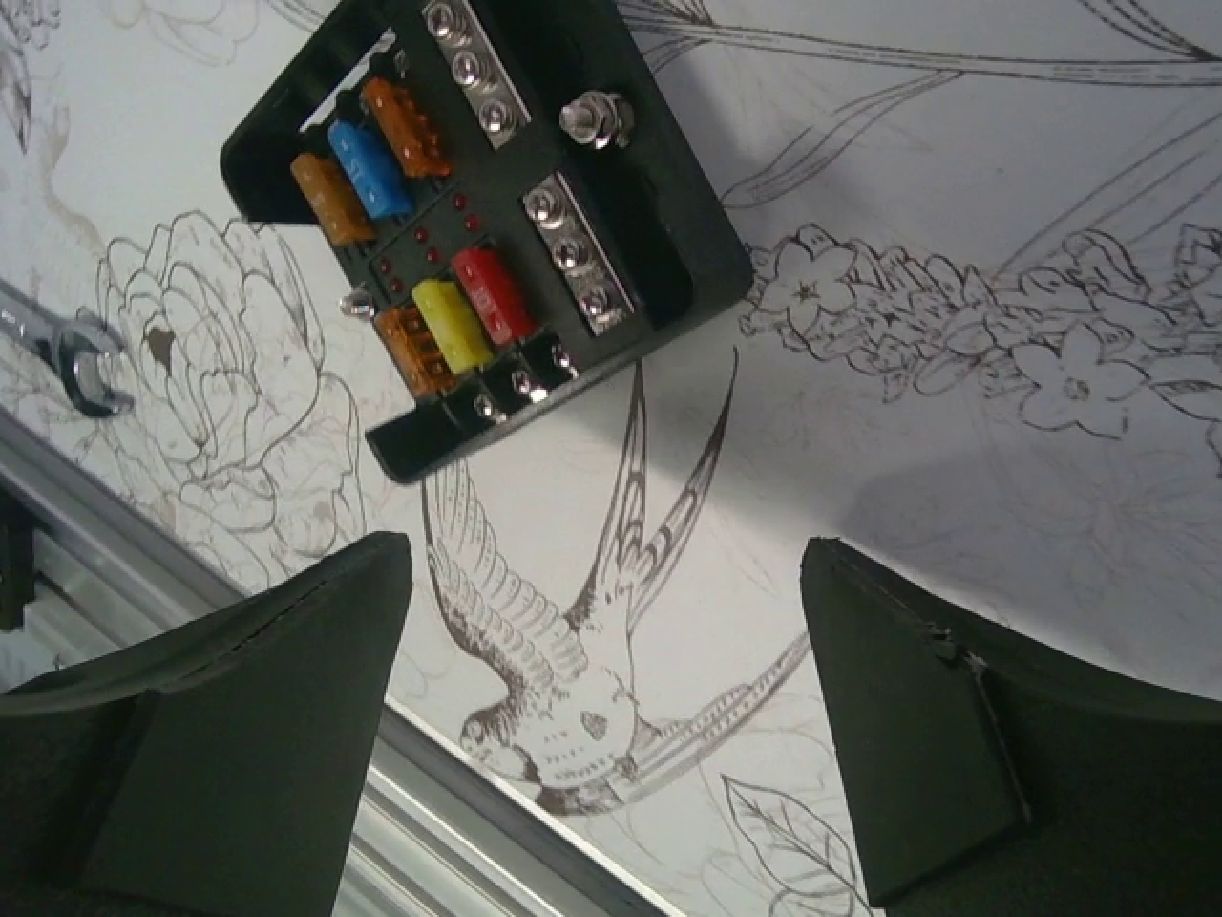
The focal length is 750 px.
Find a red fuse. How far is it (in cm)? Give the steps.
Position in the image: (482, 272)
Edges: (469, 249), (518, 338)
Size in pixels = sqrt((518 - 469)**2 + (338 - 249)**2) = 102 px
Physical size ~ 1.9 cm
Distance = focal length * physical size / size in pixels = 750 * 1.9 / 102 = 14.0 cm
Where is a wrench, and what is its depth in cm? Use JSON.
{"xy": [79, 348], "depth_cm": 25.9}
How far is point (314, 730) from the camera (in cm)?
10.3
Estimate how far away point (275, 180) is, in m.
0.17
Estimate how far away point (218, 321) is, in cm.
23.1
